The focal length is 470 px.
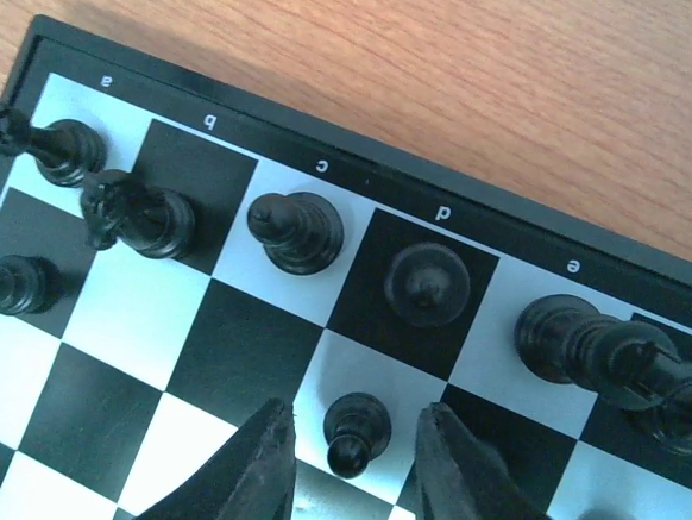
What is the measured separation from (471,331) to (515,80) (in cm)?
7.0

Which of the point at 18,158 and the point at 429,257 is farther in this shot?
the point at 18,158

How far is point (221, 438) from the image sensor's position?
11.5 centimetres

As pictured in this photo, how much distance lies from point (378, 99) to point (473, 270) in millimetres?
56

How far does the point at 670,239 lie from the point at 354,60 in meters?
0.097

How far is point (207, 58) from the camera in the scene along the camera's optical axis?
13.8cm

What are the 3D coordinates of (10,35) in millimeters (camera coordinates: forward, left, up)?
(147, 106, 71)

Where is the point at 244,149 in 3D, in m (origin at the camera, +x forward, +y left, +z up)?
(0.117, 0.025, 0.028)

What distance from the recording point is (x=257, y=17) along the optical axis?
13.6cm

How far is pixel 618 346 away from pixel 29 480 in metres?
0.142

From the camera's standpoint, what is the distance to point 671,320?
10.1 cm

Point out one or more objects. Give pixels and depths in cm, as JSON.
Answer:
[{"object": "knight", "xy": [140, 217], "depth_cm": 10.1}, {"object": "black pawn", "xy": [357, 434], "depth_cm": 9.9}, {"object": "bishop", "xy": [295, 231], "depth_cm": 8.7}]

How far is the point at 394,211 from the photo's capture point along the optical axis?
11.1 centimetres

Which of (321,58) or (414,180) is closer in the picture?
(414,180)

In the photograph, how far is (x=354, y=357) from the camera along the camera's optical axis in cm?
11.1

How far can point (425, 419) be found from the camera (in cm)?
8.7

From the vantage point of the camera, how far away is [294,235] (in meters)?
0.088
